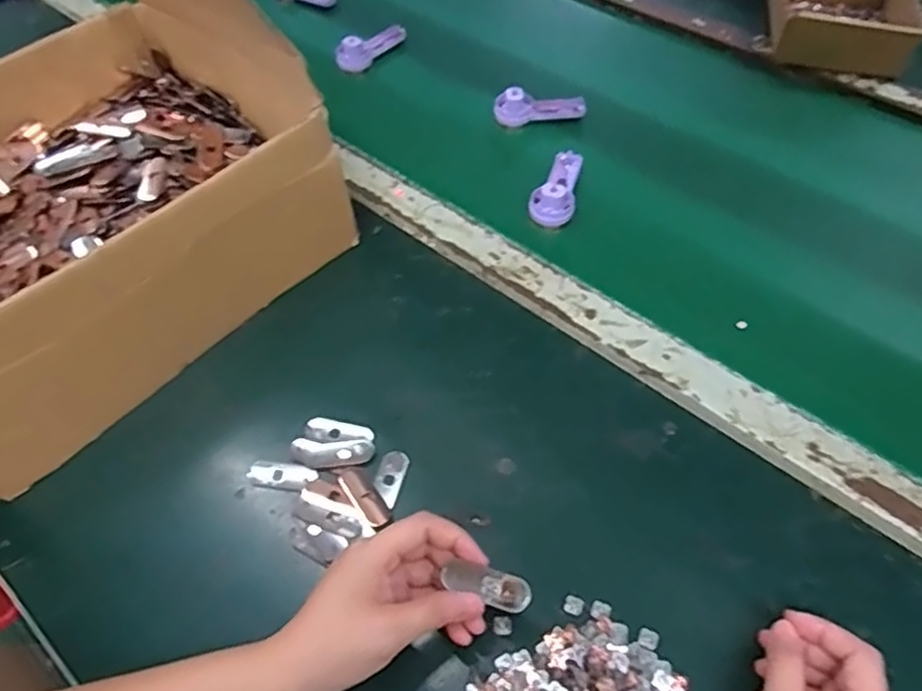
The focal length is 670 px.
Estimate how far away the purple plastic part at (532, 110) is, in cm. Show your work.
Opposite edges: (493, 106), (586, 106)
Actual size ≈ 9.8 cm
Size in pixels = 586 − 493 = 93 px
Depth = focal length × actual size / size in pixels = 670 × 9.8 / 93 = 70.6 cm
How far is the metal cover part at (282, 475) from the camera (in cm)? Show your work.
Opposite edges: (247, 471), (316, 480)
Actual size ≈ 4.9 cm
Size in pixels = √((316 − 247)² + (480 − 471)²) = 70 px
Depth = focal length × actual size / size in pixels = 670 × 4.9 / 70 = 46.9 cm
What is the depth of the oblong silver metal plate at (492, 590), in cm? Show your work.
Opposite edges: (440, 570), (531, 600)
Actual size ≈ 5.5 cm
Size in pixels = √((531 − 440)² + (600 − 570)²) = 96 px
Depth = focal length × actual size / size in pixels = 670 × 5.5 / 96 = 38.4 cm
